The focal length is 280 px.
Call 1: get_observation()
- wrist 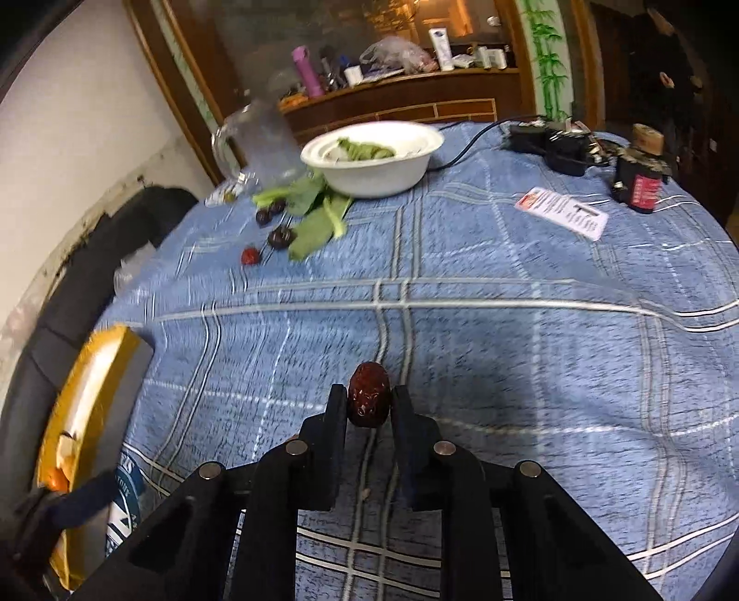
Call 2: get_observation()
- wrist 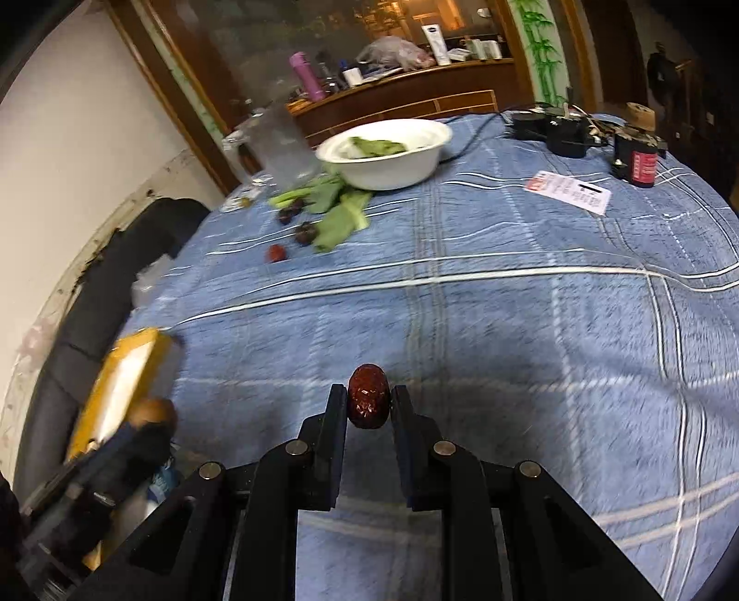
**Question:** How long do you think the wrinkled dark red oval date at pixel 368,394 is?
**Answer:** 29 mm, roughly.

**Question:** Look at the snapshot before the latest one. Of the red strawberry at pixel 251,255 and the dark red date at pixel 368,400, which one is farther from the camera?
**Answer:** The red strawberry is further away.

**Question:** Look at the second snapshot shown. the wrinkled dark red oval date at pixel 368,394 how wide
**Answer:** Close to 18 mm.

